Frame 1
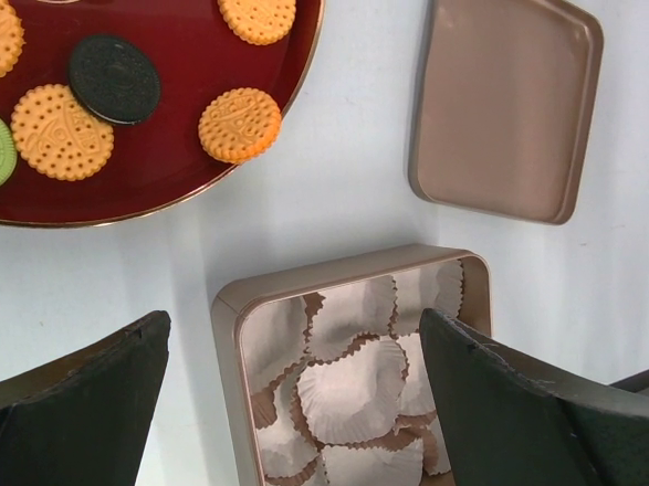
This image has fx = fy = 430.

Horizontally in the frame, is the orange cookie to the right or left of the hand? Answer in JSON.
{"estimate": "left"}

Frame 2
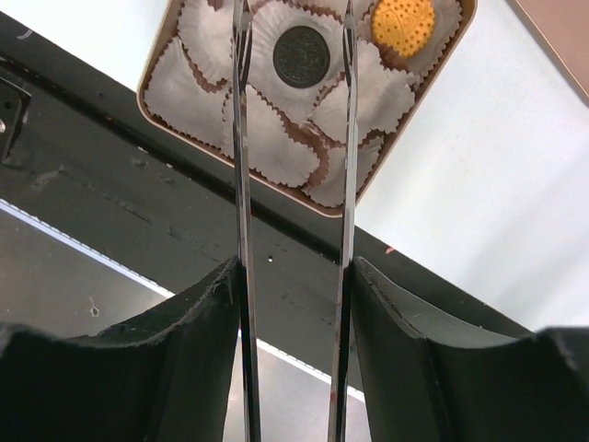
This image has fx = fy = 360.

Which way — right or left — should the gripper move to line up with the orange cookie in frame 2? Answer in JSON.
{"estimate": "right"}

